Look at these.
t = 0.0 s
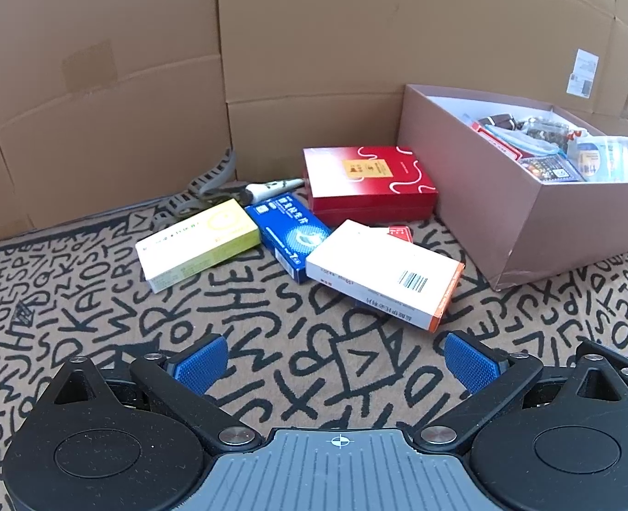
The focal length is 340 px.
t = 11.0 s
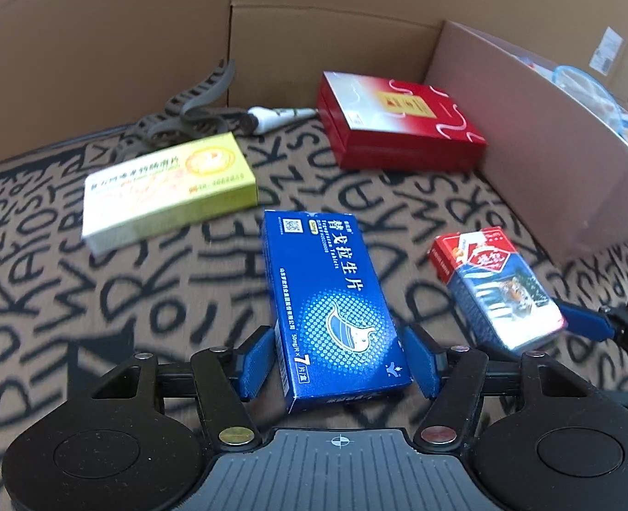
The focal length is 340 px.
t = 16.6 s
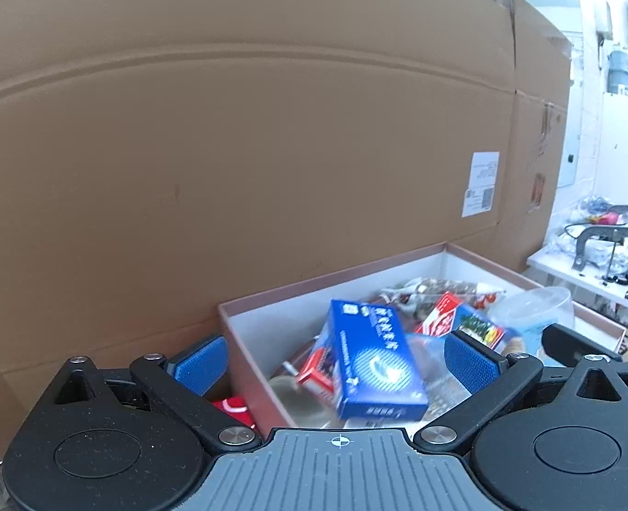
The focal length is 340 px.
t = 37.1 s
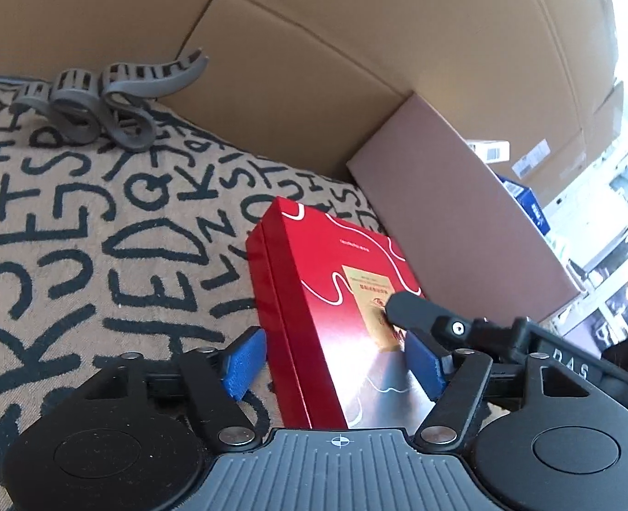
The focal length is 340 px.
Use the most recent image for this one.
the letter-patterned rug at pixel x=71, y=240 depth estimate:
13.1 centimetres
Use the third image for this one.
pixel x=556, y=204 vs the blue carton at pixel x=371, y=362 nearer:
the blue carton at pixel x=371, y=362
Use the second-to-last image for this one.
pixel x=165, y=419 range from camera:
6.5 centimetres
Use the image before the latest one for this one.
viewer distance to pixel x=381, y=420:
19.1 centimetres
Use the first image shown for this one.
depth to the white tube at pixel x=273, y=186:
39.7 centimetres
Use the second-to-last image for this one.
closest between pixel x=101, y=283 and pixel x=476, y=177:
pixel x=101, y=283
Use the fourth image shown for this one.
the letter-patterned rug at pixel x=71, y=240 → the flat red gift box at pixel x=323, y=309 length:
12.2 centimetres
